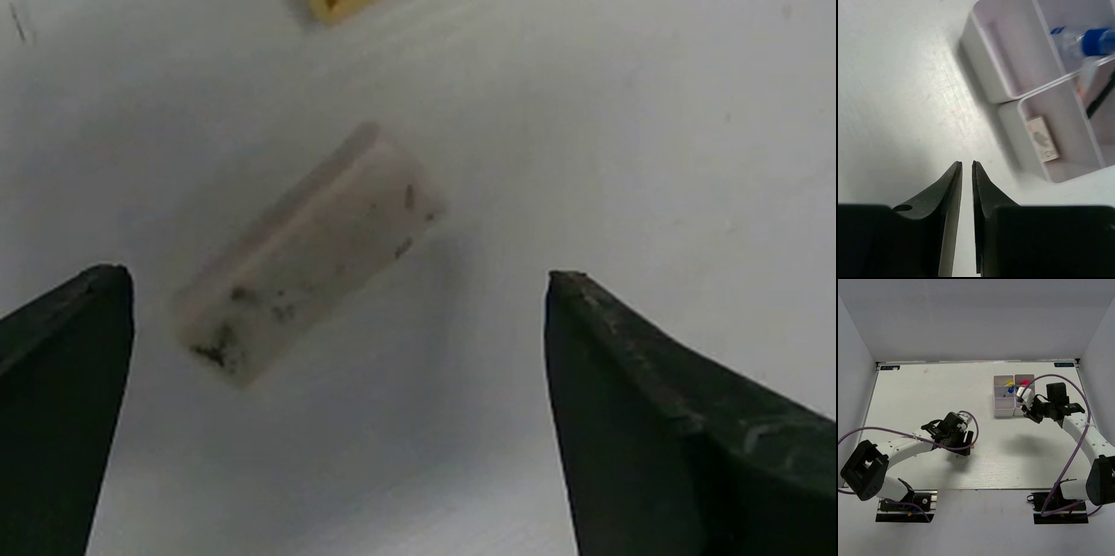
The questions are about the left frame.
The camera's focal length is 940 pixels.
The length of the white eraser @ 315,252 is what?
I'd put the white eraser @ 315,252 at 54 mm.
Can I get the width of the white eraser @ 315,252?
About 22 mm, judging by the image.
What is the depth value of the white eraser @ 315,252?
I'd say 170 mm.
